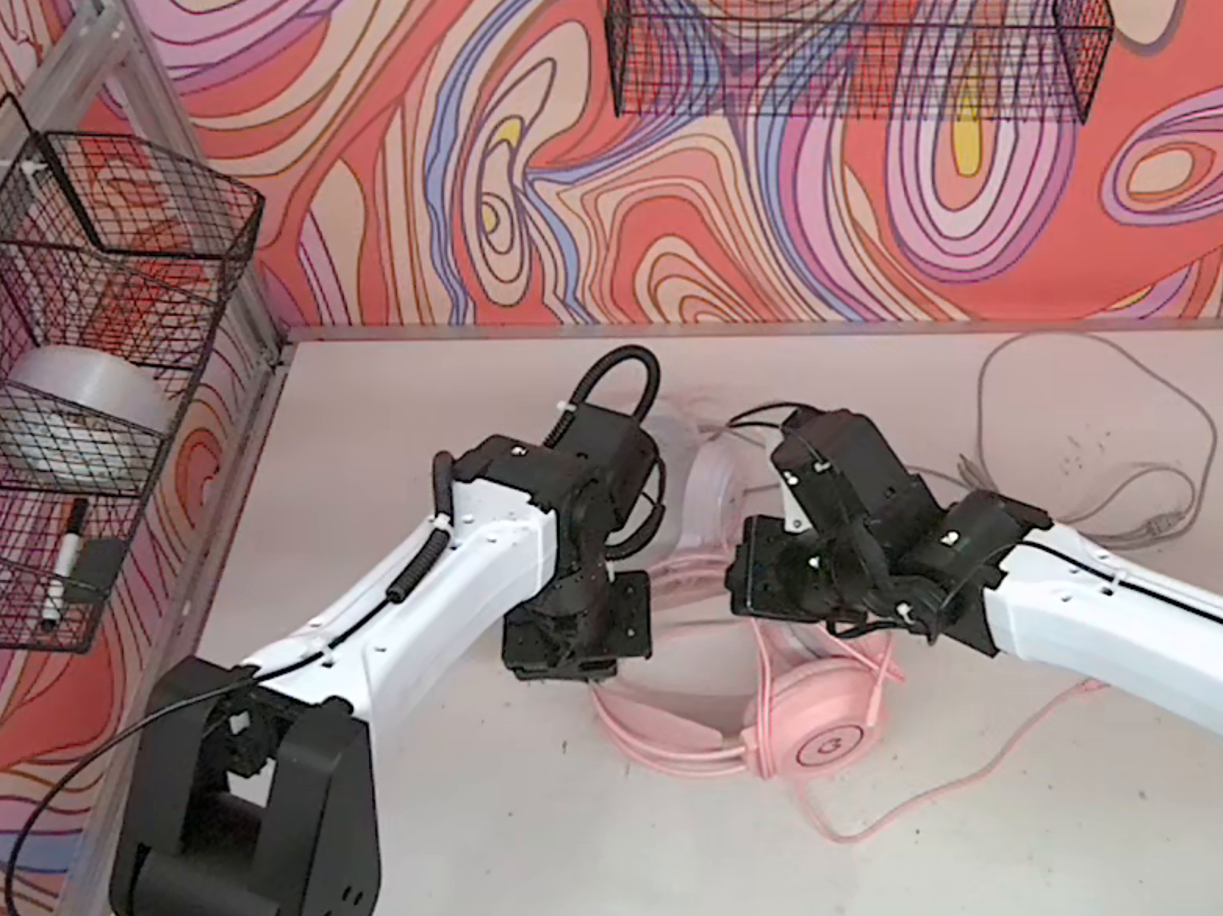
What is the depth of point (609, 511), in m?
0.684
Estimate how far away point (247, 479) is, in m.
1.120
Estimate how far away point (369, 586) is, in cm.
54.2
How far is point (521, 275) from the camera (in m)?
1.228
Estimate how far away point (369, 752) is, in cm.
47.3
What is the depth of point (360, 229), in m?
1.175
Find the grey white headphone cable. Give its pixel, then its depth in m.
(1212, 454), 1.141 m
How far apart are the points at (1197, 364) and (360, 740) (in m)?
1.009
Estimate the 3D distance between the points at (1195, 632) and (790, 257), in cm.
76.3
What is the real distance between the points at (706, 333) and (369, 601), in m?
0.770
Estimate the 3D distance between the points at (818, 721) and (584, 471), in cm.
26.6
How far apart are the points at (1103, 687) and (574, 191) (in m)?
0.689
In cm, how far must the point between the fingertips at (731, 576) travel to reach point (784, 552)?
10.7
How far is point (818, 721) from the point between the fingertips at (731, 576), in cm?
13.2
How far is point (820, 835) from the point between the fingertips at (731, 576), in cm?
21.0
